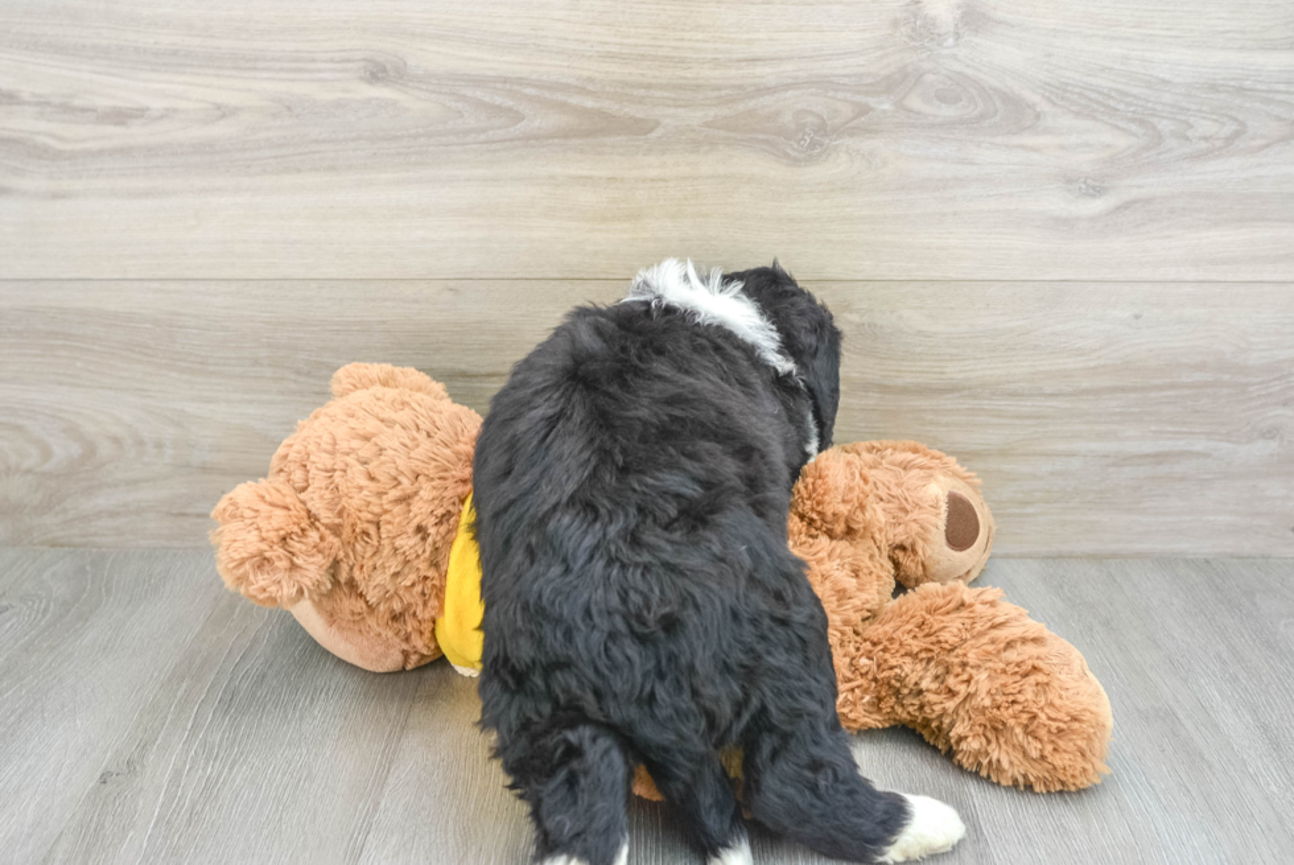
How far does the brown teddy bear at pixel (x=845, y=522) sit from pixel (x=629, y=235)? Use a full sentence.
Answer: The direct distance between pixel (x=629, y=235) and the brown teddy bear at pixel (x=845, y=522) works out to 215 millimetres.
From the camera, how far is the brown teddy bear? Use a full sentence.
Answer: The depth of the brown teddy bear is 679 millimetres.
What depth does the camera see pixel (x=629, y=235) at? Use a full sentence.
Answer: Pixel (x=629, y=235) sits 730 millimetres from the camera.
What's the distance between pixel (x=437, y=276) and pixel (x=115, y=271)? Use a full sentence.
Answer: The distance separating pixel (x=437, y=276) and pixel (x=115, y=271) is roughly 203 millimetres.
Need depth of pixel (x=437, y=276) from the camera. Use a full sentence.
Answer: Looking through the camera, pixel (x=437, y=276) is about 742 millimetres away.
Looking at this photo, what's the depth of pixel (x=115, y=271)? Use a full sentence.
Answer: Looking through the camera, pixel (x=115, y=271) is about 753 millimetres away.
